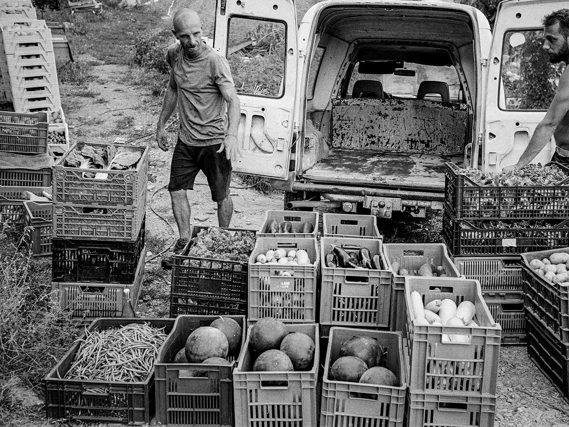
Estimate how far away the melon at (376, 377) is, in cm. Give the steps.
Endpoints: (360, 376), (397, 380)
Real size ≈ 20.9 cm
Size in the image = sqrt((397 - 360)^2 + (380 - 376)^2) = 37 px
Focal length ≈ 650 px
Depth = focal length * real size / size in the image = 650 * 20.9 / 37 = 367.2 cm
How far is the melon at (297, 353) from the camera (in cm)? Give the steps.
Endpoints: (297, 331), (297, 370)
Real size ≈ 22.6 cm
Size in the image = 370 - 331 = 39 px
Depth = focal length * real size / size in the image = 650 * 22.6 / 39 = 376.7 cm
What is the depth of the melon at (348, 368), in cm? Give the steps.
Endpoints: (329, 368), (368, 368)
Real size ≈ 21.7 cm
Size in the image = 368 - 329 = 39 px
Depth = focal length * real size / size in the image = 650 * 21.7 / 39 = 361.7 cm
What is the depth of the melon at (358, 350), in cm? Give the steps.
Endpoints: (342, 344), (382, 359)
Real size ≈ 25.3 cm
Size in the image = sqrt((382 - 342)^2 + (359 - 344)^2) = 43 px
Depth = focal length * real size / size in the image = 650 * 25.3 / 43 = 382.4 cm
